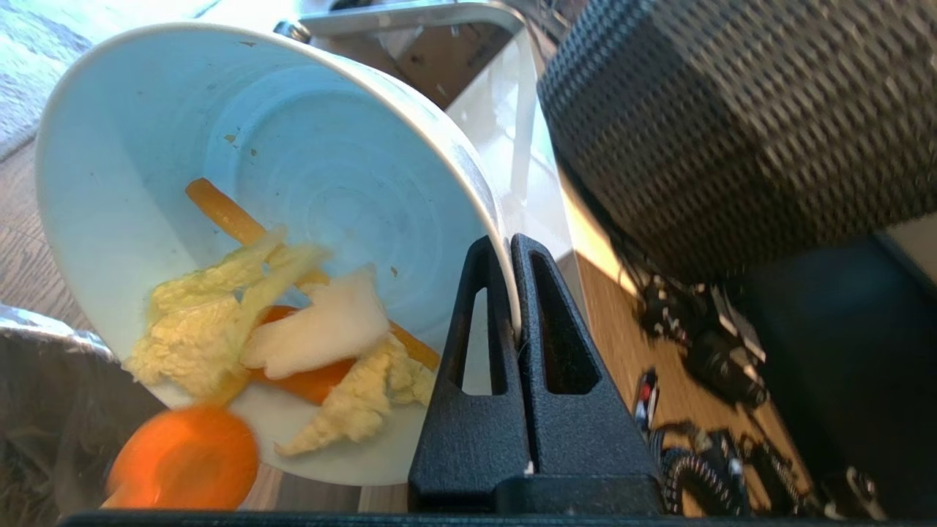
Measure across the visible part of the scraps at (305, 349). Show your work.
Physical span ≈ 8.4 cm
Opposite edges: (171, 279), (408, 403)
Span in pixels = √((408 − 171)² + (403 − 279)²) = 267 px
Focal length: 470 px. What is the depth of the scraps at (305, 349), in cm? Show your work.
Distance = focal length × physical span / span in pixels = 470 × 8.4 / 267 = 14.8 cm
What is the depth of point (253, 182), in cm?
15.3
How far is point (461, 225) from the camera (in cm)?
15.0
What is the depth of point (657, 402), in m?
0.342
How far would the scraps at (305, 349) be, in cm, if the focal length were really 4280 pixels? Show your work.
Distance = focal length × physical span / span in pixels = 4280 × 8.4 / 267 = 134.7 cm
